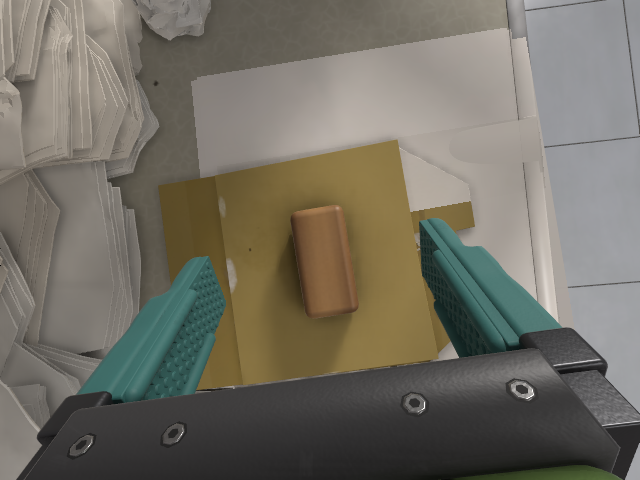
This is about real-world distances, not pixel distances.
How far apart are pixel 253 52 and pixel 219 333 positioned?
23.7 centimetres

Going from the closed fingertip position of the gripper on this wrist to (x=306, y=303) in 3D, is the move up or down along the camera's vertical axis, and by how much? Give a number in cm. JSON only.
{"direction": "down", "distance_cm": 3.4}

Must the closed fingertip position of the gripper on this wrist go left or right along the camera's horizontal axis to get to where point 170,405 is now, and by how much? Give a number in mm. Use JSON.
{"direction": "left", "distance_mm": 28}

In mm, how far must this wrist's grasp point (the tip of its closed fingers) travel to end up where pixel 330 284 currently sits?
85

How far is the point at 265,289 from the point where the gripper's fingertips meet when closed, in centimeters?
12.4

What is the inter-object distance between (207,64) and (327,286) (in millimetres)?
214

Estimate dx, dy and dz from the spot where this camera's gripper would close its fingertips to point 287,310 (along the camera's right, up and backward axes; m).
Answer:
(-0.025, -0.045, -0.112)

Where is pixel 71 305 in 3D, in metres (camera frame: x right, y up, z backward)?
(-0.193, -0.051, -0.256)

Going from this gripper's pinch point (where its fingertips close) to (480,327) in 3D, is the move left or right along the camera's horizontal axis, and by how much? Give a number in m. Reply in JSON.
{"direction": "right", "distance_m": 0.043}

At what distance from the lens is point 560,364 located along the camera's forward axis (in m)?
0.067

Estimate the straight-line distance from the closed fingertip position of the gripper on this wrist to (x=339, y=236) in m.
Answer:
0.085

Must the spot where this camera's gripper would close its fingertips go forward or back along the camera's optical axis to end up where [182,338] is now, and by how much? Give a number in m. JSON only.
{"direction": "back", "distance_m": 0.038}

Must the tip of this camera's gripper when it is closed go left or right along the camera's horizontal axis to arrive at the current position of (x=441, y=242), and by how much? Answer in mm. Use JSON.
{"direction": "right", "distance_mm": 47}

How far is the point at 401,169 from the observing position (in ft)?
0.857

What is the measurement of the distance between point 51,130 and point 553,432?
0.964ft

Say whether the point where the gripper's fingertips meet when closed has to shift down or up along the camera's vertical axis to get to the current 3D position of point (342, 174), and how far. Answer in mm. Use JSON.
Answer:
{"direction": "up", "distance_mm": 64}

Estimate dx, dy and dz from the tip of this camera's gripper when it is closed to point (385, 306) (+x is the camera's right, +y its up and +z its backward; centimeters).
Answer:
(5.3, -4.1, -10.6)

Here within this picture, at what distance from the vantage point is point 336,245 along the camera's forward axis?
23.5cm

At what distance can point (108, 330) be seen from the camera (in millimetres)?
257

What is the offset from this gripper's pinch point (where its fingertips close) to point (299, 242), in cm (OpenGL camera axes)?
(-1.3, 1.0, -8.4)
